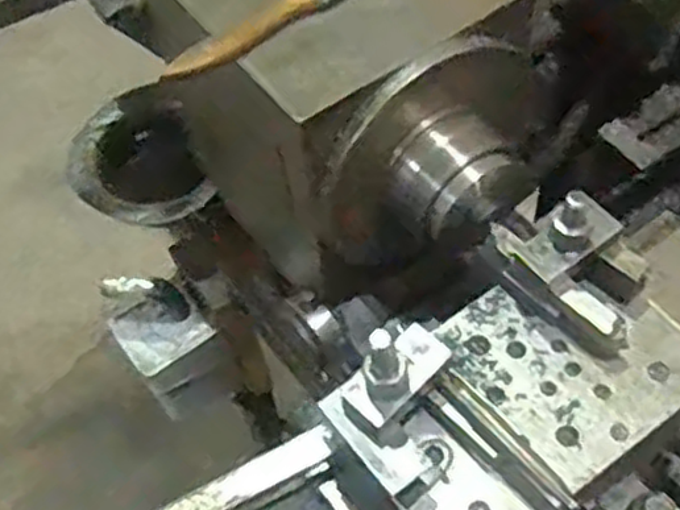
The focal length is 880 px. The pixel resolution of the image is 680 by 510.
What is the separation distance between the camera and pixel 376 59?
0.45 meters

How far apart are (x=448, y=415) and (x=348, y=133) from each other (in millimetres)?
153

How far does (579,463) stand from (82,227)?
143.5 cm

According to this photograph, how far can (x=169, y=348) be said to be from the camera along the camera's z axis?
2.626 feet

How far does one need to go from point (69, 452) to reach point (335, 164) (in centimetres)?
123.2

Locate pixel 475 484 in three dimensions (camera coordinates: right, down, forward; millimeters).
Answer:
(67, 114, 428)

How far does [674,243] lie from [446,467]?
0.22 metres

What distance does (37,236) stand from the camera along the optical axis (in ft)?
5.82

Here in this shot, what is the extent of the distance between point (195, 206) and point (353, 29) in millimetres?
341

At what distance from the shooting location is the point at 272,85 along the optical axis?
0.45 meters

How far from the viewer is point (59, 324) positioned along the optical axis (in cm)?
162.9

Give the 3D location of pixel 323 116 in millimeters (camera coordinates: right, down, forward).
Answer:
(-8, -69, 447)

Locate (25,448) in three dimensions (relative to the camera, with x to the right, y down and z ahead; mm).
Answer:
(-550, 341, 1538)

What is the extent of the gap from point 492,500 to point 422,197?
0.548ft

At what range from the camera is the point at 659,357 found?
0.46 metres

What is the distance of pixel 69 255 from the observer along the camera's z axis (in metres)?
1.68

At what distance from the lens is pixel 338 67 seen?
0.45 meters

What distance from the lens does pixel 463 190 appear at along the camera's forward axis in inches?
18.52
